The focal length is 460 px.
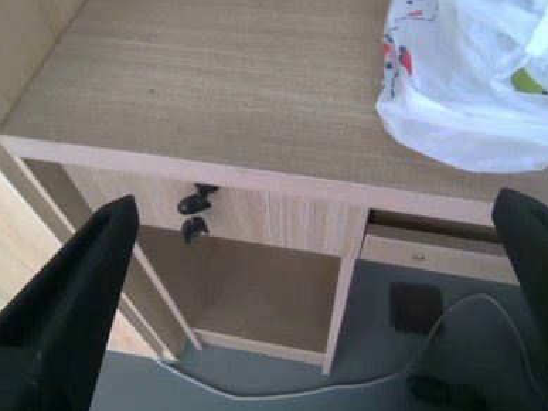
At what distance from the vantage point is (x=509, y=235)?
4.83 inches

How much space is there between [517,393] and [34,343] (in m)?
1.023

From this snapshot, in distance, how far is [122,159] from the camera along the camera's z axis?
371 mm

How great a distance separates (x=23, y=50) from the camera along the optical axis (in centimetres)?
40.3

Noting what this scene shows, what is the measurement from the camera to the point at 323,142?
36.5 cm

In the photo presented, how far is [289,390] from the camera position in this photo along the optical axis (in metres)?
0.909

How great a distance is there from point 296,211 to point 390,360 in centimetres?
64.7

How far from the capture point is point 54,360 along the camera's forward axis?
0.266 ft

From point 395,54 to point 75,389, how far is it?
353 millimetres

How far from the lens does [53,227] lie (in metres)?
0.488

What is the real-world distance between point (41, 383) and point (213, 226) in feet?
1.250

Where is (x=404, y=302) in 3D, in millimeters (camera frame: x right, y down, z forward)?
(283, 212, 1001)

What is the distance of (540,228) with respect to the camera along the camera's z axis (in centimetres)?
11.0

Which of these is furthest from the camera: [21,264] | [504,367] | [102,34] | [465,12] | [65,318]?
[504,367]

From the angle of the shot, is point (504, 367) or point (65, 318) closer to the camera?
point (65, 318)

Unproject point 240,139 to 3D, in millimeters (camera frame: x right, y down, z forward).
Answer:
(-26, -51, 368)

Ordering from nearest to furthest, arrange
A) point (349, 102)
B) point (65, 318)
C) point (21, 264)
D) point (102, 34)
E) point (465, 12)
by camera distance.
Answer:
point (65, 318), point (465, 12), point (349, 102), point (102, 34), point (21, 264)

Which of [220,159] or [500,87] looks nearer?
[500,87]

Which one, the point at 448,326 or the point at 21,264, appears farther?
the point at 448,326

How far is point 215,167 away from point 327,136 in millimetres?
90

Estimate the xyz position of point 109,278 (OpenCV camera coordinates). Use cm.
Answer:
(-3.8, 1.7, 10.8)

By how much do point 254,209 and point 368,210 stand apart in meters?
0.102

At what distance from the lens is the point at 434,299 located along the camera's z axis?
1.002 metres
